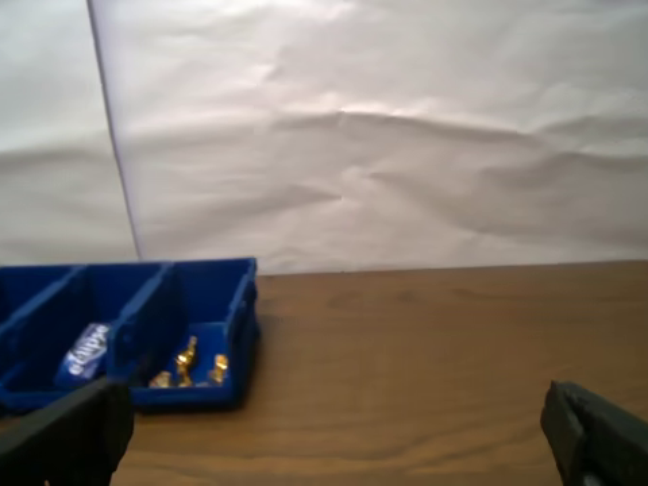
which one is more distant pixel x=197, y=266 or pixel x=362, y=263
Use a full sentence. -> Of pixel x=197, y=266 and pixel x=362, y=263, the one farther from the camera is pixel x=362, y=263.
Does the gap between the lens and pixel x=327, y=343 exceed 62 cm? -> No
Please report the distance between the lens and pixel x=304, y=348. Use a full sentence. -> The distance between the lens and pixel x=304, y=348 is 46.8 cm.
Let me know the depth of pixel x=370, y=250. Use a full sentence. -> The depth at pixel x=370, y=250 is 60.9 cm.
